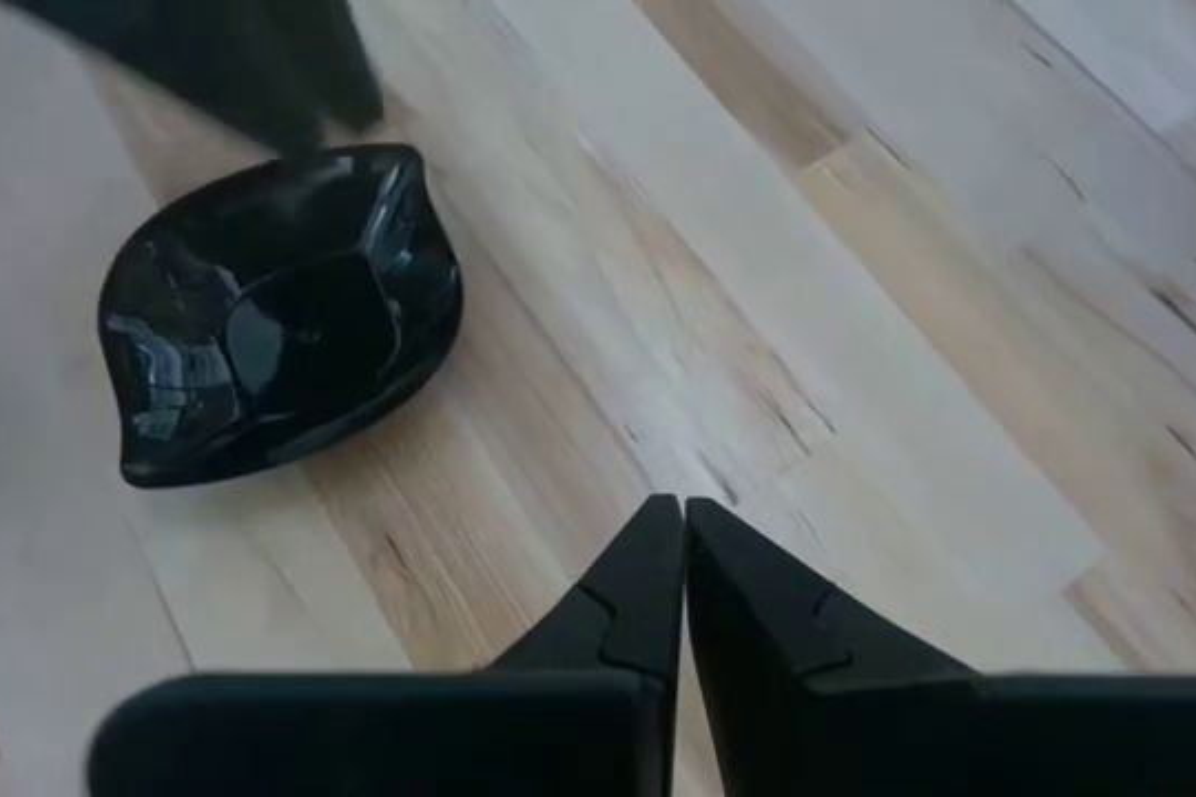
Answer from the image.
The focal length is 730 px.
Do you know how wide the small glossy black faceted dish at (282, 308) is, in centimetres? 8.8 centimetres.
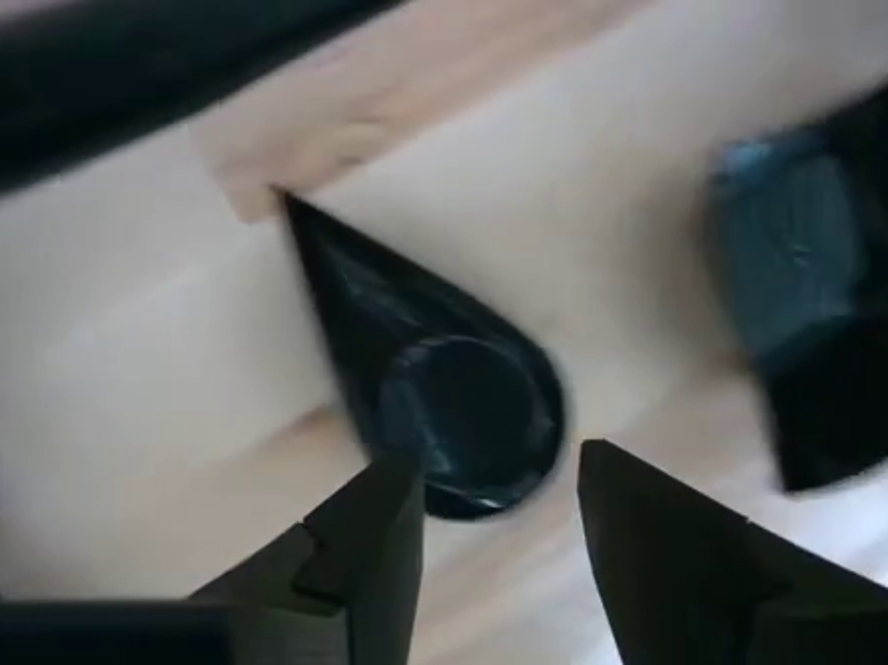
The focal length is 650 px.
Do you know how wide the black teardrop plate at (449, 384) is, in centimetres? 3.7 centimetres.
